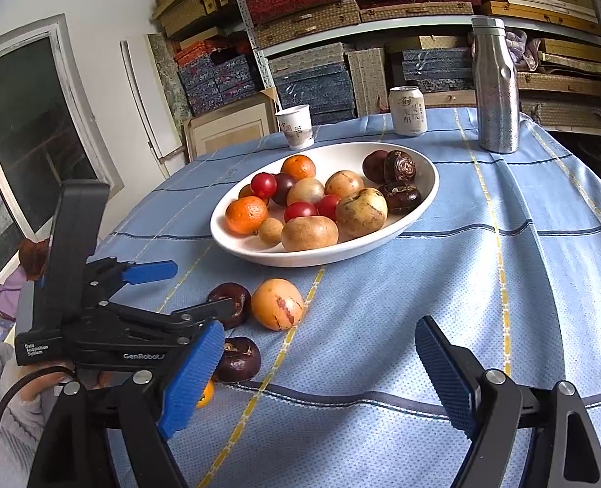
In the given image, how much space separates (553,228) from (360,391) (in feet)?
0.751

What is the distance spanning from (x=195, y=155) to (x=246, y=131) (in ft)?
1.275

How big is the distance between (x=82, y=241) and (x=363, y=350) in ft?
0.589

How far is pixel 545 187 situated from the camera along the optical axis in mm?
226

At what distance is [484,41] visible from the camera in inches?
9.59

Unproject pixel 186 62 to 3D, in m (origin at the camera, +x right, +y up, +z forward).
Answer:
(-0.743, 1.139, 1.374)

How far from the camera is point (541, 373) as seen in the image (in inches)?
3.94

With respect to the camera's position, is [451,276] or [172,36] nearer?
[451,276]

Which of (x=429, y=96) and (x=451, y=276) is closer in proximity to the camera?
(x=451, y=276)

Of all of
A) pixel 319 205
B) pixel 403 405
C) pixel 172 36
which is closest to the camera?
pixel 403 405

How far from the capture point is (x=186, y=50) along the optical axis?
133.0 cm

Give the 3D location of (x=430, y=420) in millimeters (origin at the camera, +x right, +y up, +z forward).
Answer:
(67, -94, 113)

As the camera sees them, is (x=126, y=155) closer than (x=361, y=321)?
No

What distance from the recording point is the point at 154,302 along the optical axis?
27.3cm

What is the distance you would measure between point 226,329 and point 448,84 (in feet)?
4.357

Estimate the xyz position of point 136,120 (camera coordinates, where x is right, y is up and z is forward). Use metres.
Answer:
(-0.942, 0.692, 1.263)

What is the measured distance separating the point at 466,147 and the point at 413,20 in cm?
99.5

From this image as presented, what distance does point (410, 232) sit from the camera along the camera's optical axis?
0.244 m

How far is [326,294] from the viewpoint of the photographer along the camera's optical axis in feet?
0.708

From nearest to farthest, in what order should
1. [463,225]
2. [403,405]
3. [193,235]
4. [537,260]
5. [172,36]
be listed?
[403,405] < [537,260] < [463,225] < [193,235] < [172,36]

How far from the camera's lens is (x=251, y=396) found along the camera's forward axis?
0.518 ft

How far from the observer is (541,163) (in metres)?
0.263

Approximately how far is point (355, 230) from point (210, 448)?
198 mm
